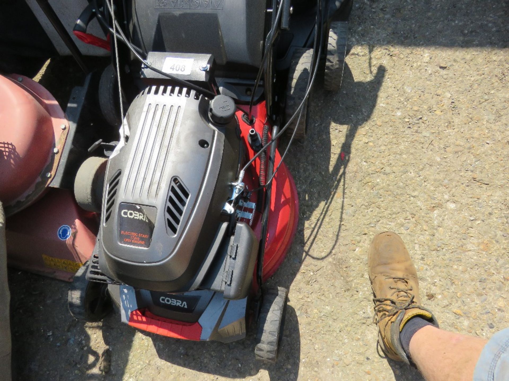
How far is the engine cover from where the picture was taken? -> ~86.8 centimetres
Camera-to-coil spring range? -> ~103.0 centimetres
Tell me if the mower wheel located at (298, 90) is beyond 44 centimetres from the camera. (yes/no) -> yes
